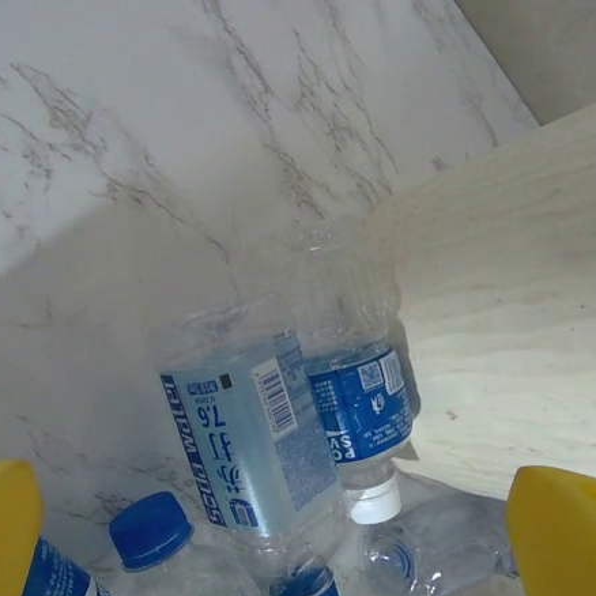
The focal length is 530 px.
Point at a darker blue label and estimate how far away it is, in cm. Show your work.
Pixel: (361, 398)
Edge pixels: (352, 365), (380, 452)
Size in the image = sqrt((380 - 352)^2 + (452 - 365)^2) = 91 px
Actual size: about 4.5 cm
Distance = focal length * actual size / size in the image = 530 * 4.5 / 91 = 26.2 cm
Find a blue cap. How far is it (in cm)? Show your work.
Pixel: (150, 531)
Edge pixels: (118, 550), (183, 511)
Size in the image = sqrt((183 - 118)^2 + (550 - 511)^2) = 76 px
Actual size: about 2.9 cm
Distance = focal length * actual size / size in the image = 530 * 2.9 / 76 = 20.2 cm
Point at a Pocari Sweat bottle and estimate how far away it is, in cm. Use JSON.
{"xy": [319, 266], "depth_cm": 33.1}
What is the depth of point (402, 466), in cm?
34.7
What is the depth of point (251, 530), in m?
0.227
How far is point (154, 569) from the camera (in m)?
0.221
